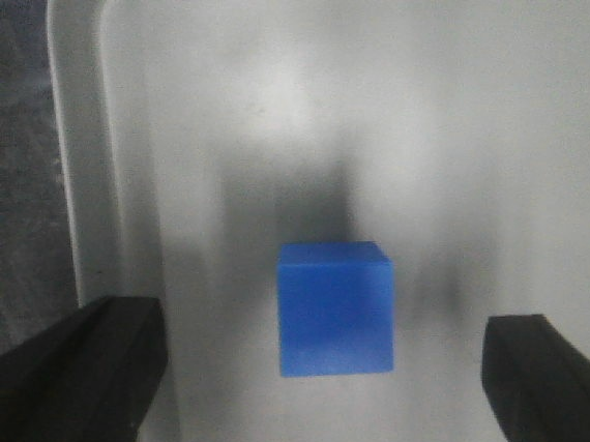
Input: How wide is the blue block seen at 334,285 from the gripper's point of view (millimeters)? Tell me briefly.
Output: The blue block seen at 334,285 is approximately 34 mm in width.
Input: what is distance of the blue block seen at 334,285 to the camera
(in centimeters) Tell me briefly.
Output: The camera is separated from the blue block seen at 334,285 by 15 cm.
